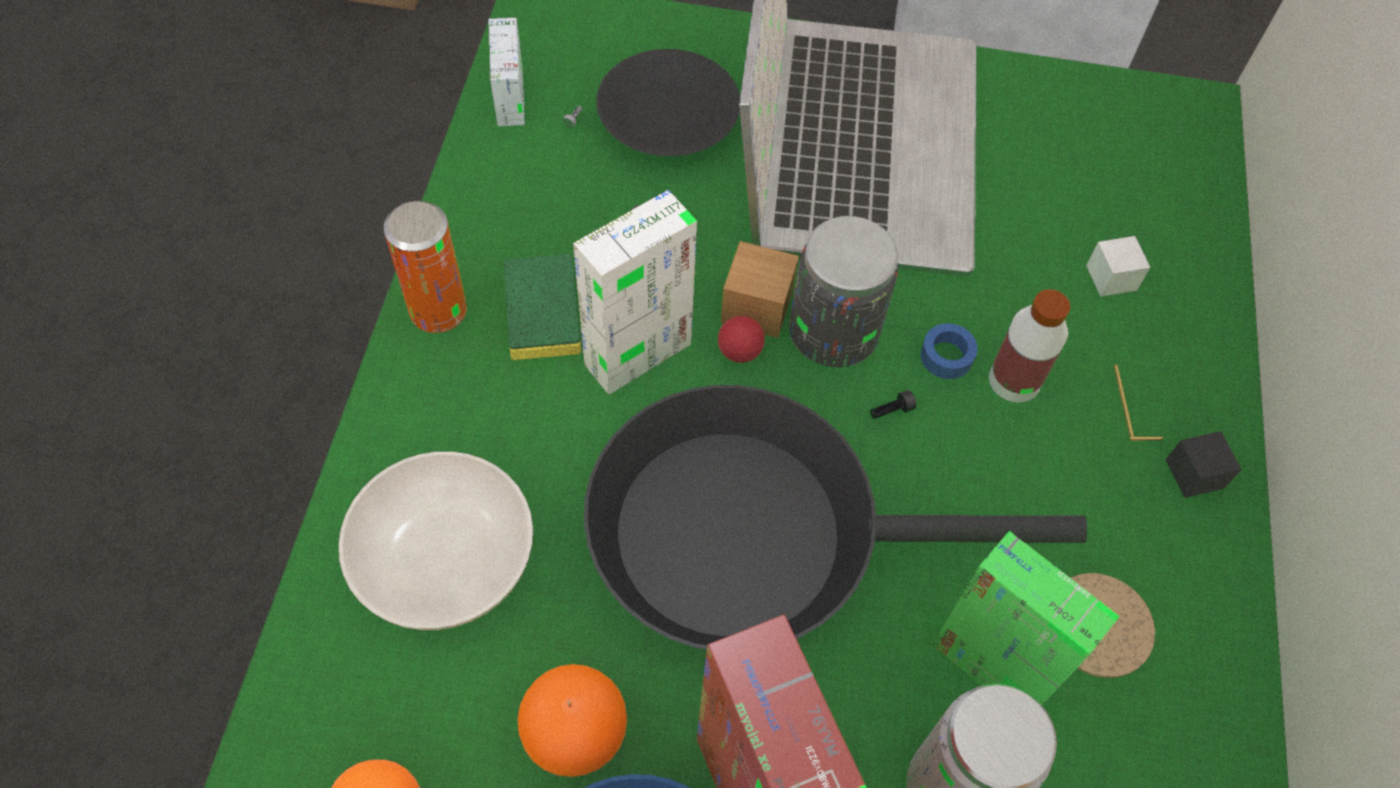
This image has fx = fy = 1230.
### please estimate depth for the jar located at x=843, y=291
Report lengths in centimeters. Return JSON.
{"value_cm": 102.9}

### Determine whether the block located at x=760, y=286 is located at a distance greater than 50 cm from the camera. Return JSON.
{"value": true}

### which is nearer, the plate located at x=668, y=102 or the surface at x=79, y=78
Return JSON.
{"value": "plate located at x=668, y=102"}

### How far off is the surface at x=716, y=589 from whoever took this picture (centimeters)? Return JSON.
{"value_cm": 101.4}

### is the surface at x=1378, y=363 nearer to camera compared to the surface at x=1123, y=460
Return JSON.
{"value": true}

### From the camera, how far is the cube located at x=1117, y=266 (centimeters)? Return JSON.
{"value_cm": 115.5}

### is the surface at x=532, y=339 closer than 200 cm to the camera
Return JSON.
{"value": true}

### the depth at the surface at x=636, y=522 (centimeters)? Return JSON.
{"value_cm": 104.3}

